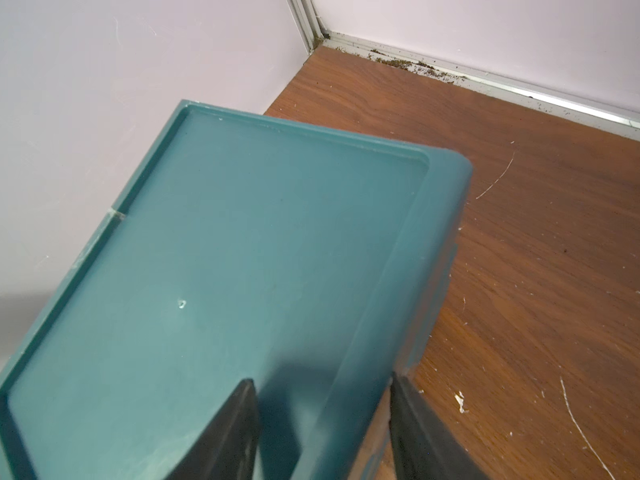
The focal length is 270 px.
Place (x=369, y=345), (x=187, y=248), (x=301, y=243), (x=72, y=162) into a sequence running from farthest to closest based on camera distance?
(x=72, y=162), (x=187, y=248), (x=301, y=243), (x=369, y=345)

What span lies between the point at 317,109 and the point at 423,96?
0.576 ft

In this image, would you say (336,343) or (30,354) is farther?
(30,354)

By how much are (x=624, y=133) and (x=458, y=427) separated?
0.338 metres

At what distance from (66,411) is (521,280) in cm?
36.8

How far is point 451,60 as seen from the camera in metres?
0.414

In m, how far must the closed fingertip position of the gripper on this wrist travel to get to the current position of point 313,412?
0.005

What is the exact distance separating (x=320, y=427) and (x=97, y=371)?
12.3cm

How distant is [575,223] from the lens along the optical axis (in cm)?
29.0

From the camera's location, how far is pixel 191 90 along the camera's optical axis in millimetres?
446

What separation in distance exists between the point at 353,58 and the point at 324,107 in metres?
0.115

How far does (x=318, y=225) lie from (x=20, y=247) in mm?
522

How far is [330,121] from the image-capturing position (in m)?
0.464

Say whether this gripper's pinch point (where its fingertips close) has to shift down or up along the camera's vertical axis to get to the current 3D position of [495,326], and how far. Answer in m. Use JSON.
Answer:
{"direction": "down", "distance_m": 0.029}

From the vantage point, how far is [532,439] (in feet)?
0.773

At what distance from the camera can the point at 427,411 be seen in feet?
0.245

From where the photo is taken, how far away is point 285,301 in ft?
0.365

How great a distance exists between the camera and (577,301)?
0.864 ft

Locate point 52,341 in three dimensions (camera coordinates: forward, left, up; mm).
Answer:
(147, 155, -55)

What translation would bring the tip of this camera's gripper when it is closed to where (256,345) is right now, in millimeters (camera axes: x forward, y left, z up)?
(13, 22, 11)

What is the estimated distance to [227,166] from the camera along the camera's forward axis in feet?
0.500

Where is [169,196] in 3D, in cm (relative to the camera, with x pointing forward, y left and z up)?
(16.0, 9.3, 2.5)

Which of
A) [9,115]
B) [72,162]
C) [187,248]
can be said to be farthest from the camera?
[72,162]

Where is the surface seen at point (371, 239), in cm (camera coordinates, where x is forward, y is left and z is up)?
(10.9, -2.0, 0.0)

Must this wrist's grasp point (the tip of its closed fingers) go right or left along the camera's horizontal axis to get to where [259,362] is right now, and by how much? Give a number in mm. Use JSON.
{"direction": "left", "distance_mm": 20}

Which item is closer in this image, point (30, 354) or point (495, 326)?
point (30, 354)

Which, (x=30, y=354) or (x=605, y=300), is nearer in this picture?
(x=30, y=354)
